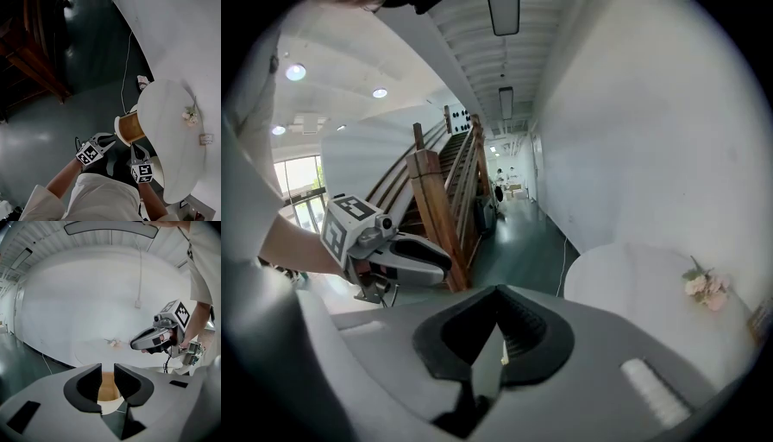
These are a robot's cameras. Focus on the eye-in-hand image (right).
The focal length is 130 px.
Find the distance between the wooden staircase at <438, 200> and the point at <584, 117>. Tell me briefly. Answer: About 1.38 meters, straight-line.
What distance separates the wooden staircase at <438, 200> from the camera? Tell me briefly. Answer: I'd say 0.76 meters.
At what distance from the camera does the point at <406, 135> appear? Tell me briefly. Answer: Roughly 2.14 meters.
